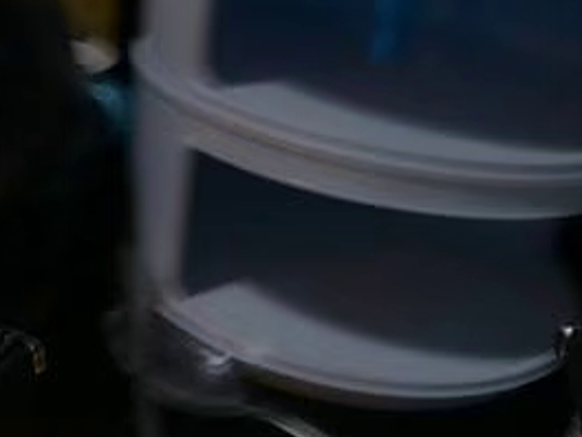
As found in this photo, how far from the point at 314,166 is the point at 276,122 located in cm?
2.5

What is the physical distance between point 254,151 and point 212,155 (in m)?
0.021

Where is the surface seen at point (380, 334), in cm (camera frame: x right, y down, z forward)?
(4.0, 5.2, 40.4)

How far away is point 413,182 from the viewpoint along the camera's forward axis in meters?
0.353

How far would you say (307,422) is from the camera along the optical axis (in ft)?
1.187

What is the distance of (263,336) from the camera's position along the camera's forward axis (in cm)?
38.8

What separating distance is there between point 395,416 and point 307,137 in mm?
121

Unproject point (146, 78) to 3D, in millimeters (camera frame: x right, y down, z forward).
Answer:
(-64, -63, 400)

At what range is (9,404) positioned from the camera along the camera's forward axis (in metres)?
0.091

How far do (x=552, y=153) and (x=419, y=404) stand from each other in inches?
4.59

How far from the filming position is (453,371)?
38.8 cm

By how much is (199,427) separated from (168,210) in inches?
4.17

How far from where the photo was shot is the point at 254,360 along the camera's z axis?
0.373 meters

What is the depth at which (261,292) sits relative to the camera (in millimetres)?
414

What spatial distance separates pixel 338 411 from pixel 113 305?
11.5 centimetres

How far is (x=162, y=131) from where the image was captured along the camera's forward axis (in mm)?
401

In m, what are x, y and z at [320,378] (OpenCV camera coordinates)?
(0.012, 0.066, 0.372)

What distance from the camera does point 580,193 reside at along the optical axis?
373 millimetres
